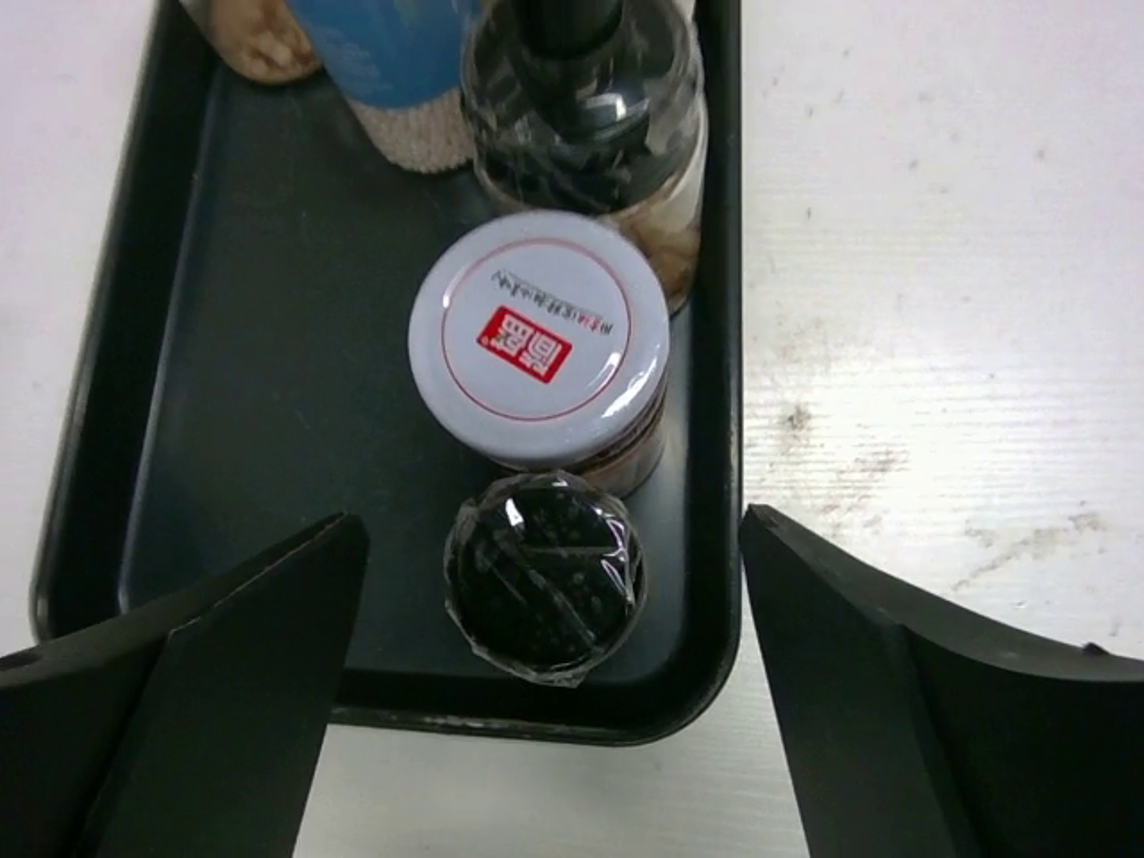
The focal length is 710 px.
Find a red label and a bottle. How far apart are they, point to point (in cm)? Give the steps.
Red label: pixel (519, 340), depth ≈ 16.2 cm
Bottle: pixel (581, 90), depth ≈ 15.4 cm
Difference in the image plane ≈ 5.6 cm
Depth difference = 16.2 − 15.4 = 0.8 cm
Distance = √(difference in the image plane² + depth difference²) = √(5.6² + 0.8²) = 5.7 cm
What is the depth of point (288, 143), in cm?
29.7
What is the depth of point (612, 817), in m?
0.22
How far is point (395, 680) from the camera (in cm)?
23.9
